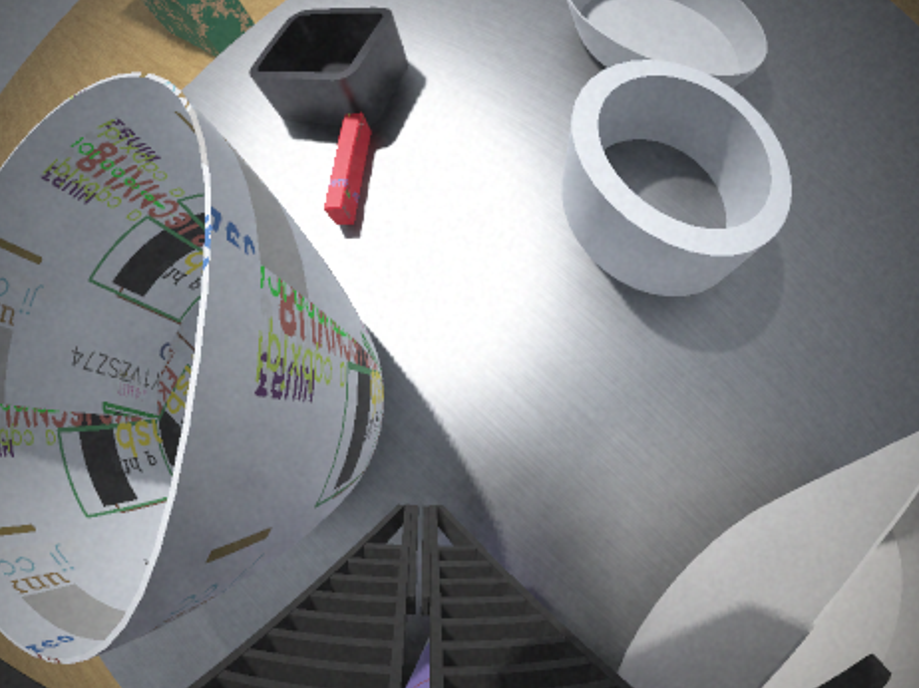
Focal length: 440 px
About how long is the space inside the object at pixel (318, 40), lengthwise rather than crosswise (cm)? 6.1 cm
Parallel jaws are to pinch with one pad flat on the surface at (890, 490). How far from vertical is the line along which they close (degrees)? 82 deg
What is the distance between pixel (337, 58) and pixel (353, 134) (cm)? 8.5 cm
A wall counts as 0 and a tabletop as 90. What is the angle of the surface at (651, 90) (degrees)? 0 deg
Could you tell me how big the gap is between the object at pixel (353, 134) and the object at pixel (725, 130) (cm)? 10.0 cm
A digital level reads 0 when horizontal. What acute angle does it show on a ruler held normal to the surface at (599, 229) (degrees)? 0 deg
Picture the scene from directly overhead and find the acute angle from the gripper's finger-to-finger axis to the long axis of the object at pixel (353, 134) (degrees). 86 deg
